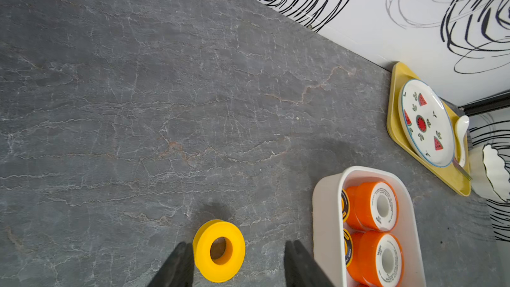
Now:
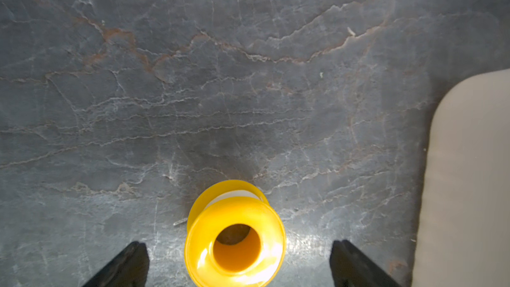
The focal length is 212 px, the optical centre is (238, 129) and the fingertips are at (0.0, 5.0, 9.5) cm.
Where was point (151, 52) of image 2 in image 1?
[187, 153]
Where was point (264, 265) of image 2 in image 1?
[235, 262]
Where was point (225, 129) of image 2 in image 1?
[216, 192]
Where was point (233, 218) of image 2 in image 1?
[220, 233]
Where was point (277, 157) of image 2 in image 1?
[240, 209]
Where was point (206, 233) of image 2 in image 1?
[207, 241]
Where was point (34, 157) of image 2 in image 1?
[124, 197]
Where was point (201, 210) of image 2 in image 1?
[205, 229]
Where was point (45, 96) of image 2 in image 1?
[137, 168]
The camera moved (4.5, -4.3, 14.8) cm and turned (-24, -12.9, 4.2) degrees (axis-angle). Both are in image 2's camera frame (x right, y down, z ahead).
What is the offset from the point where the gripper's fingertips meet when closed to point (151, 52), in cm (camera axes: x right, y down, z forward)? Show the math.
Match in image 1: (187, 153)
Lens distortion: small
Corrected for the turn = (187, 153) rotated by (24, 12.9, -4.2) degrees = (234, 64)
Parallax in x = 234 - 151 = 83 px
Pixels from centre = 234 - 238 = -4 px
Depth = (focal length × move right - pixels from centre × move ahead) / parallax = (212 × 4.5 - (-4) × 14.8) / 83 = (954 - (-59.2)) / 83 = 1013.2 / 83 = 12.2 cm
Right of the camera ≈ -5.0 cm
Down from the camera ≈ -4.2 cm
Offset = (right, down, depth) - fingertips = (-5.0, -4.2, 12.2) - (0.0, 5.0, 9.5) = (-5.0, -9.2, 2.7) cm
Would the fingertips close on that exact spot? no
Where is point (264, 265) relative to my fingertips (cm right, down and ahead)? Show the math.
Match in image 1: (235, 262)
Lens distortion: small
Corrected for the turn = (235, 262) rotated by (24, 12.9, -4.2) degrees = (287, 159)
Parallax in y = 159 - 265 = -106 px
Pixels from centre = 159 - 129 = 30 px
Depth = (focal length × move down - pixels from centre × move ahead) / parallax = (212 × (-4.3) - 30 × 14.8) / (-106) = (-911.6 - 444) / (-106) = -1355.6 / (-106) = 12.8 cm
Right of the camera ≈ 1.6 cm
Down from the camera ≈ 7.6 cm
Offset = (right, down, depth) - fingertips = (1.6, 7.6, 12.8) - (0.0, 5.0, 9.5) = (1.6, 2.6, 3.3) cm
Would the fingertips close on that exact spot? no
